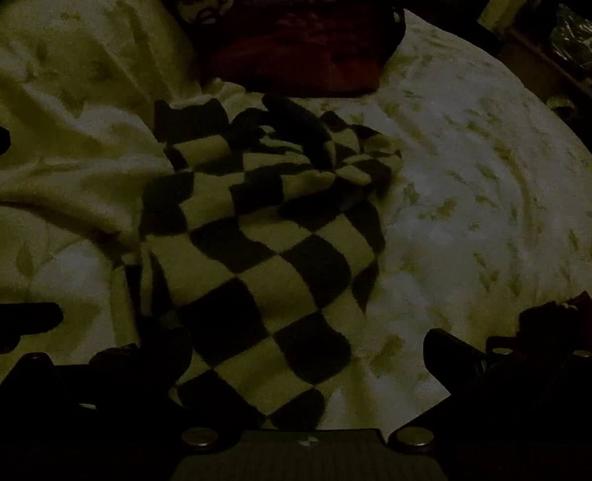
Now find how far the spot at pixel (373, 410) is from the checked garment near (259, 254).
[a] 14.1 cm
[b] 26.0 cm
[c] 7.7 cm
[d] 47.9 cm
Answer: [a] 14.1 cm
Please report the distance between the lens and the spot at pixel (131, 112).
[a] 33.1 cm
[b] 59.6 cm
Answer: [a] 33.1 cm
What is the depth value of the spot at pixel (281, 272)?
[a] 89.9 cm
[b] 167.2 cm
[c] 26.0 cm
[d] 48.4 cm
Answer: [c] 26.0 cm
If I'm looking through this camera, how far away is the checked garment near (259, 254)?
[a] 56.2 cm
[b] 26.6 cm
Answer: [b] 26.6 cm
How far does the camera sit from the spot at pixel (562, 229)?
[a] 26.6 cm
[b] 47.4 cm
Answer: [b] 47.4 cm
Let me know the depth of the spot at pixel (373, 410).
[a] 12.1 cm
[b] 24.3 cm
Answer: [b] 24.3 cm
